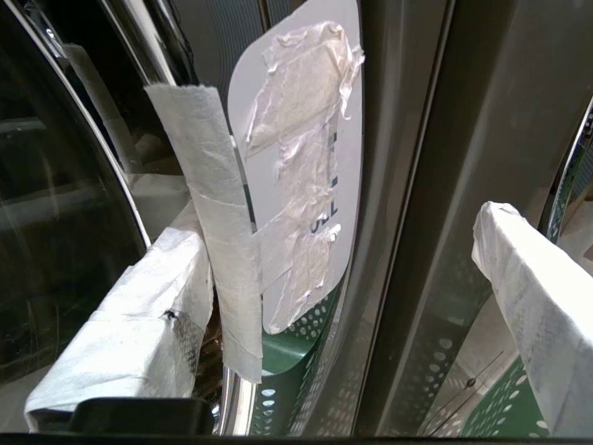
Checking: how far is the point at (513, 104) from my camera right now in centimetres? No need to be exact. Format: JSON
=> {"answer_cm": 21}
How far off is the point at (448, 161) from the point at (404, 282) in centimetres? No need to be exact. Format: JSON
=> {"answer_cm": 10}
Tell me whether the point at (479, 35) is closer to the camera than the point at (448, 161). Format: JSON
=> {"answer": true}
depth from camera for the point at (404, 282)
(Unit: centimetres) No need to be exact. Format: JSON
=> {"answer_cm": 29}
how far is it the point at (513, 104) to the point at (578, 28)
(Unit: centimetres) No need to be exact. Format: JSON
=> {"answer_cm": 5}
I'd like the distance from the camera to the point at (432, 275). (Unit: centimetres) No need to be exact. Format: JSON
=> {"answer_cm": 28}
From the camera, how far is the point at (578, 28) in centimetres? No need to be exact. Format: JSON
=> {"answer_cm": 20}
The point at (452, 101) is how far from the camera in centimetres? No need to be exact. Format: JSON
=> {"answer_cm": 21}
